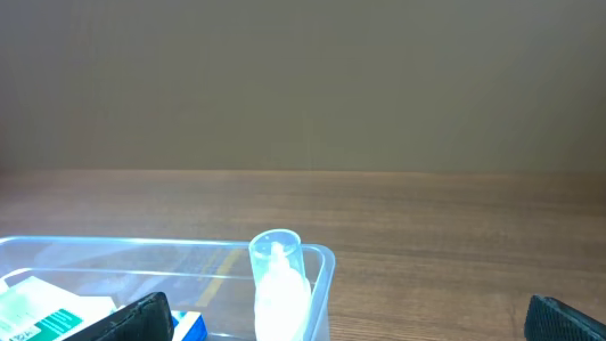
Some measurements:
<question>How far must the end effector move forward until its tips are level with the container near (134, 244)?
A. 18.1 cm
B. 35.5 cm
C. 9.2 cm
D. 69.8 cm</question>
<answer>A</answer>
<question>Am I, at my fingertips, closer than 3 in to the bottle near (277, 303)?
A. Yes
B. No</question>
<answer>B</answer>
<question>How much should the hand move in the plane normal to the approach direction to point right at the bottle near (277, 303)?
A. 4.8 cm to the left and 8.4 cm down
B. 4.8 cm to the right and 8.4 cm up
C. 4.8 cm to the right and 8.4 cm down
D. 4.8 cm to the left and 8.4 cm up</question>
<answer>A</answer>
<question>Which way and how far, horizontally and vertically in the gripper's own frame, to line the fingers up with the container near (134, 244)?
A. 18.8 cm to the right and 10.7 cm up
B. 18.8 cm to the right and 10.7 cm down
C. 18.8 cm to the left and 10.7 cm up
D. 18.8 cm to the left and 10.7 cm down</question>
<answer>D</answer>
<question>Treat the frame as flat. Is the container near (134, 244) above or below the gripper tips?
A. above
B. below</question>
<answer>A</answer>
